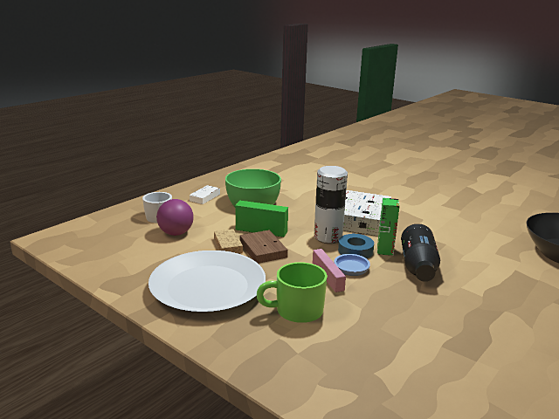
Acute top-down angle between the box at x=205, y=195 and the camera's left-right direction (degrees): 62 deg
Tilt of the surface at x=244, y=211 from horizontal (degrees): 89 deg
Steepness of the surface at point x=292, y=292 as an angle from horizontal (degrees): 89 deg
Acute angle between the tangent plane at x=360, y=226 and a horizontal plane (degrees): 90 deg
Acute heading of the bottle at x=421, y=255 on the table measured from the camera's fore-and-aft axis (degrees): 7 deg
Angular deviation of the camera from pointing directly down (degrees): 66 deg
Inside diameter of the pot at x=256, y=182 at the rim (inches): 4 inches
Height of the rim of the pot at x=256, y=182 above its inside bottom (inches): 2 inches
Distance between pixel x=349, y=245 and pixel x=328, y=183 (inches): 4 inches
